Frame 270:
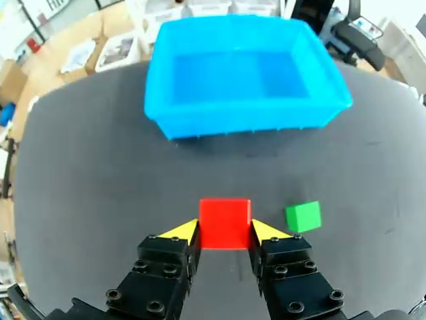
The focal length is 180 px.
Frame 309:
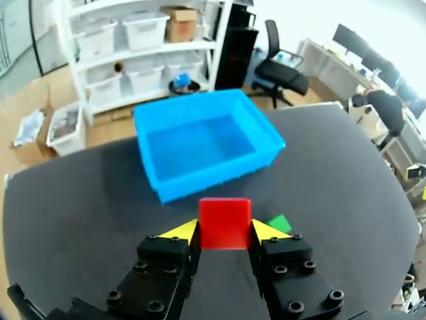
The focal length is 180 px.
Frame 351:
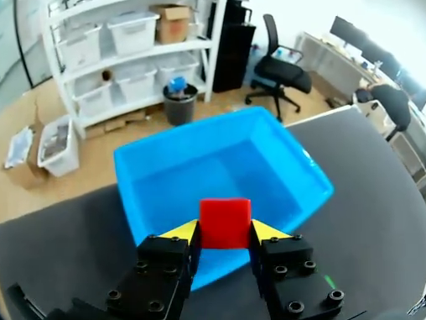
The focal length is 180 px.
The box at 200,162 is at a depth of 11 inches.
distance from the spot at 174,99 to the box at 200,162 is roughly 40 inches
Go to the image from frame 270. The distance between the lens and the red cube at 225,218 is 4 inches.
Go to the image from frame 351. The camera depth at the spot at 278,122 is 10 inches.
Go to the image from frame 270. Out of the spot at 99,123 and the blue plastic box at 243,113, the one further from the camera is the spot at 99,123.
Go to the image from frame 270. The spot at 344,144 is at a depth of 8 inches.
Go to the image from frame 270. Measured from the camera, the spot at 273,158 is 8 inches away.
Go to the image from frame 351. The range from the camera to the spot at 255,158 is 11 inches.
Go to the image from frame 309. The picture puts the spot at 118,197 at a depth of 10 inches.
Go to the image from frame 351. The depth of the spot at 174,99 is 46 inches.
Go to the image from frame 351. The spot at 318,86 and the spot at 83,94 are 106 inches apart.
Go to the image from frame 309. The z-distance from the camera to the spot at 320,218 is 11 inches.
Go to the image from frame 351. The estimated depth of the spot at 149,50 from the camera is 35 inches.
